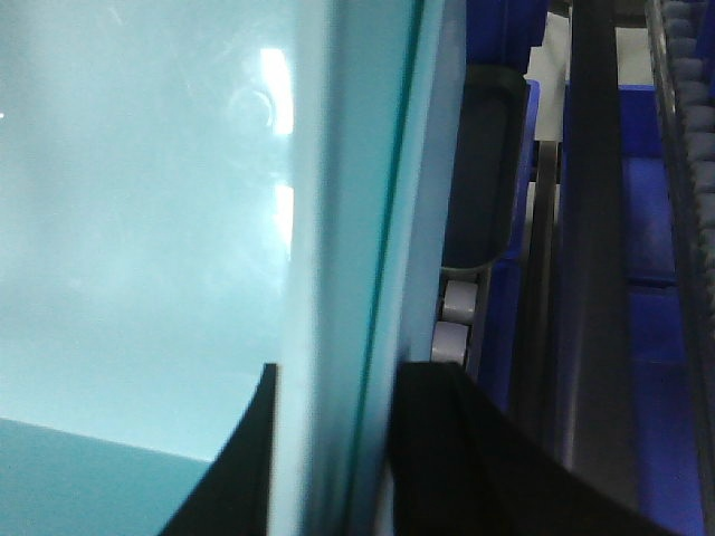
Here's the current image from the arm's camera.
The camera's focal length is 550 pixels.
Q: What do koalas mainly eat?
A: Eucalyptus leaves
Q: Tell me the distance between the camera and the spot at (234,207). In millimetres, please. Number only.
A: 195
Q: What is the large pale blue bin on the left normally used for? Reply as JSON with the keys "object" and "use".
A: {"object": "pale blue bin", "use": "holding and carrying items"}
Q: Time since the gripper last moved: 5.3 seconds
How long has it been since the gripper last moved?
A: 5.3 seconds
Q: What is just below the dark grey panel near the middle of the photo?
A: Small whitish rollers
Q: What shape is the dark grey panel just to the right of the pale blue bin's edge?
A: A rectangle with rounded corners
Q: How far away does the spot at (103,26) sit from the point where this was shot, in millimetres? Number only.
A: 197
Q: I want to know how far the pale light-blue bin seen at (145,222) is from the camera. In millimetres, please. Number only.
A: 203
